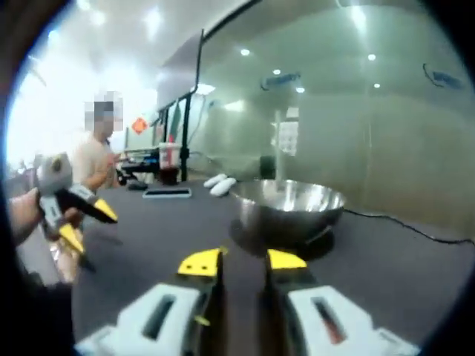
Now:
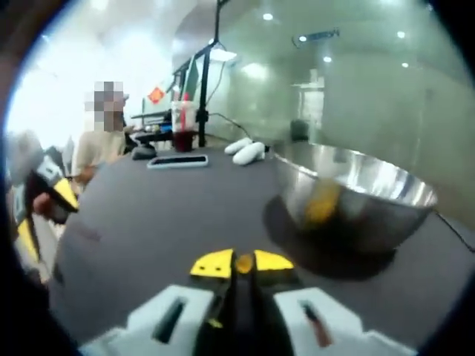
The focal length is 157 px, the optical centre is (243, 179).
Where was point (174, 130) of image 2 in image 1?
[162, 167]
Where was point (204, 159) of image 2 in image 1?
[188, 191]
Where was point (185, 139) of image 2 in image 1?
[171, 174]
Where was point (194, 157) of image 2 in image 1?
[180, 190]
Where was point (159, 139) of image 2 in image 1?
[143, 171]
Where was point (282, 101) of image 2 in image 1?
[252, 139]
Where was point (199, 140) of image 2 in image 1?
[181, 174]
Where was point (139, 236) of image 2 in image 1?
[149, 240]
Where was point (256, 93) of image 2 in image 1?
[231, 132]
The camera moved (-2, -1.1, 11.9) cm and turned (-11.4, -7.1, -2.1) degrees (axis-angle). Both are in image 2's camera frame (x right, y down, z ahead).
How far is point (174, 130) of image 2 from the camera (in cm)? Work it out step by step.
Match in image 1: (162, 167)
Lens distortion: too large to triangulate
Depth by eye ≈ 52.5 cm
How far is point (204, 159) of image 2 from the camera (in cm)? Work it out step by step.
Match in image 1: (188, 191)
Lens distortion: small
Corrected for the turn = (188, 191) rotated by (11.4, 7.1, 2.1) degrees = (209, 158)
Disparity in x = 209 - 204 = 5 px, too small to triangulate
Depth by eye ≈ 43.1 cm
